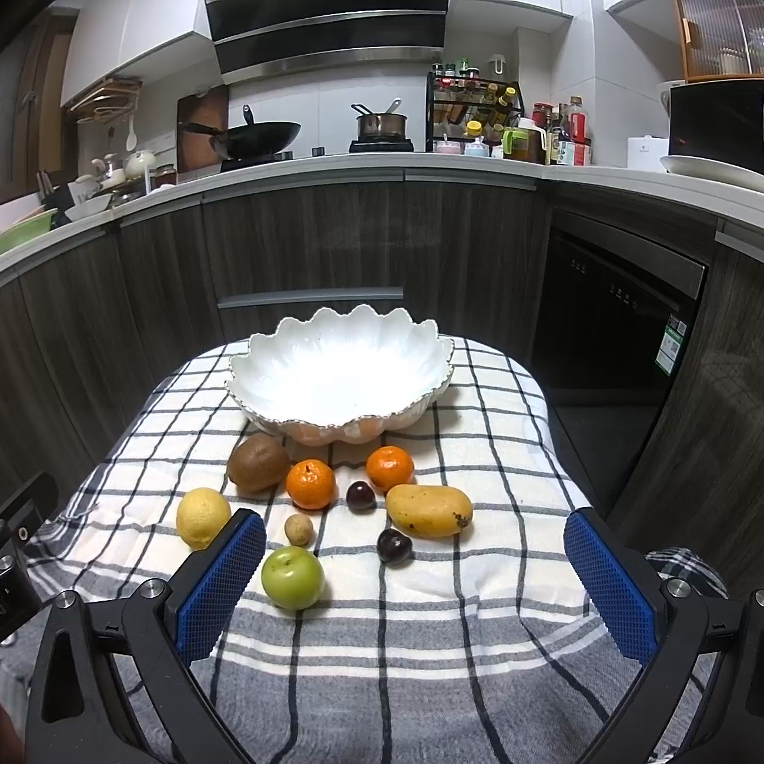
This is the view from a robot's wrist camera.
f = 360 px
Which would be the incorrect pick if the instruction was 'take the one on the left in this view', the yellow mango or the green apple? the yellow mango
Which thirds line could the brown kiwi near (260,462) reach without crossing the centre of the frame: left or right? left
Suppose you stand behind the camera facing the same way. Which shoulder, left or right, is the brown kiwi closer to? left
Suppose a calibration error shifted a marker from the green apple to the yellow mango. In which direction is the shift, left or right? right
